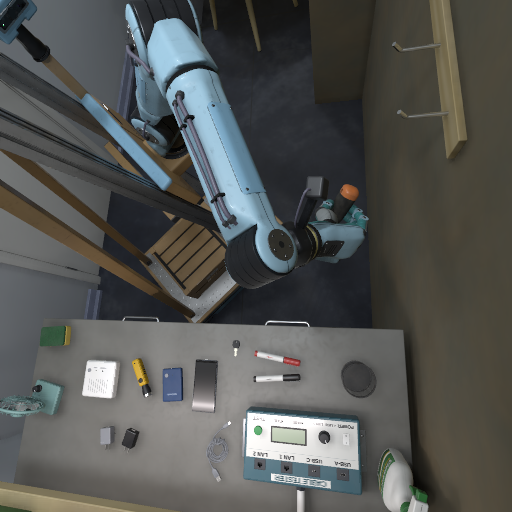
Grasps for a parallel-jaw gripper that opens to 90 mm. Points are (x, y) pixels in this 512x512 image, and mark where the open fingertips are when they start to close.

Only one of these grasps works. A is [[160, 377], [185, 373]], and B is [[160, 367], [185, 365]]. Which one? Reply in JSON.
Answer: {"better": "A", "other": "slips"}

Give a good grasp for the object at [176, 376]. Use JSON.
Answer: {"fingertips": [[159, 385], [186, 383]]}

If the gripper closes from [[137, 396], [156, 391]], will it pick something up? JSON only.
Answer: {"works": false, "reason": "off_balance"}

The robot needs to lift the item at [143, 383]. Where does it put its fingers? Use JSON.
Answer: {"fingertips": [[134, 380], [153, 375]]}

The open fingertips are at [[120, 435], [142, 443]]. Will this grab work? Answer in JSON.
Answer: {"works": true}

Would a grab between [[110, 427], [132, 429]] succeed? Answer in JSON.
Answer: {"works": false, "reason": "finger_hits_object"}

